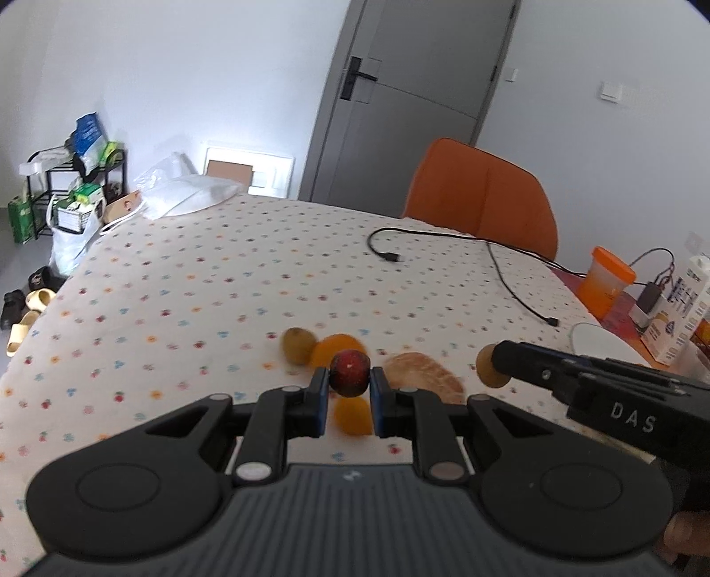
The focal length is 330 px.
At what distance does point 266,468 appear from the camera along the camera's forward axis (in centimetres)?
6.1

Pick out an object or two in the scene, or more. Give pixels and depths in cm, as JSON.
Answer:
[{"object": "dark red fruit", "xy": [349, 372], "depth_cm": 14.0}, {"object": "dotted tablecloth", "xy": [231, 284], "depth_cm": 29.0}]

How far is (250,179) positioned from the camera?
1562 mm

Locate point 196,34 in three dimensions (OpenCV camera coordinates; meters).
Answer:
(-0.760, -1.285, 1.098)

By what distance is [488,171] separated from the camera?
78.7cm

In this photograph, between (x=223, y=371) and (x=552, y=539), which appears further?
(x=223, y=371)

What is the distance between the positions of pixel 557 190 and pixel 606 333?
1.010 m

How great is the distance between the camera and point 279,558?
0.037 m

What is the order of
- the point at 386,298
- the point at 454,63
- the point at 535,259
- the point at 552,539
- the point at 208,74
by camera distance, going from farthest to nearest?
1. the point at 454,63
2. the point at 208,74
3. the point at 535,259
4. the point at 386,298
5. the point at 552,539

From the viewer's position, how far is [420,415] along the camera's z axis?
86 millimetres

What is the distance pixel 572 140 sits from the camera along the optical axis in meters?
0.991

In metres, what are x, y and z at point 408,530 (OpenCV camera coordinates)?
(0.009, 0.038, 0.044)

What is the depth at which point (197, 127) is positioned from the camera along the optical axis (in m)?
1.392

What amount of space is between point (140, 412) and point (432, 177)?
0.710 meters

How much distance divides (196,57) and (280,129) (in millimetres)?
612

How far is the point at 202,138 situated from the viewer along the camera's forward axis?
4.694ft

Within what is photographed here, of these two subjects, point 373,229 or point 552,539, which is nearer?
point 552,539

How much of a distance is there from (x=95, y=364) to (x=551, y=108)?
164.1 cm
